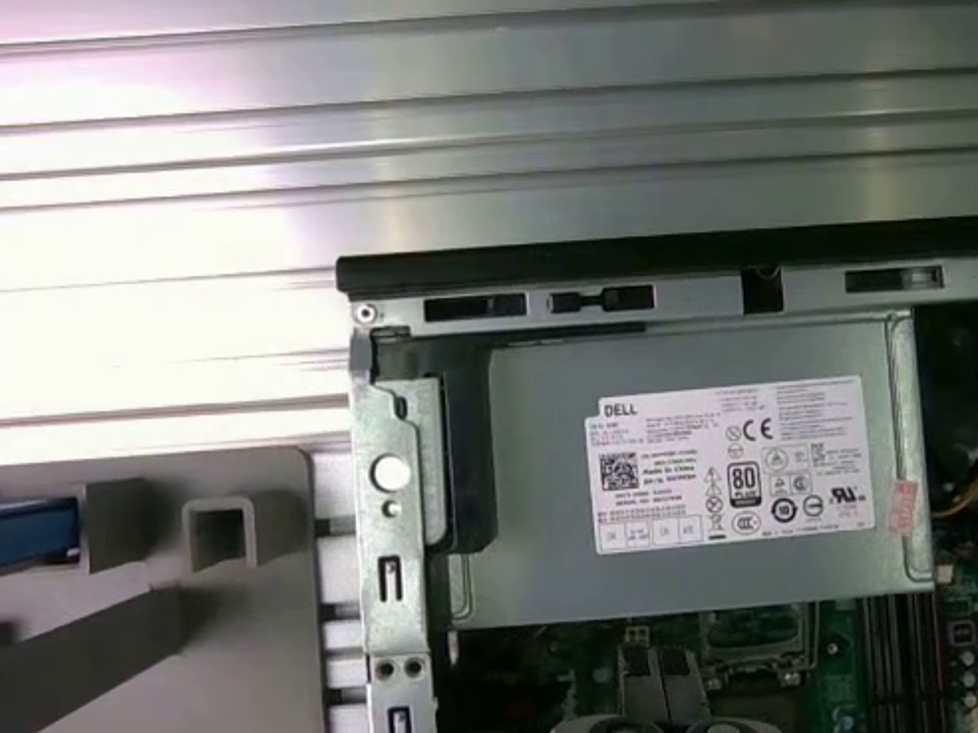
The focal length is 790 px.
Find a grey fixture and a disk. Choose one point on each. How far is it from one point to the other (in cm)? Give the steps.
Grey fixture: pixel (179, 588), depth ≈ 36.2 cm
Disk: pixel (12, 529), depth ≈ 29.1 cm
Offset in the image plane ≈ 4.8 cm
Depth offset = 36.2 - 29.1 = 7.1 cm
Distance = √(offset in the image plane² + depth offset²) = √(4.8² + 7.1²) = 8.6 cm
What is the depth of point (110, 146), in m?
0.375
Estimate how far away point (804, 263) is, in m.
0.209
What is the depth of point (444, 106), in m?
0.380
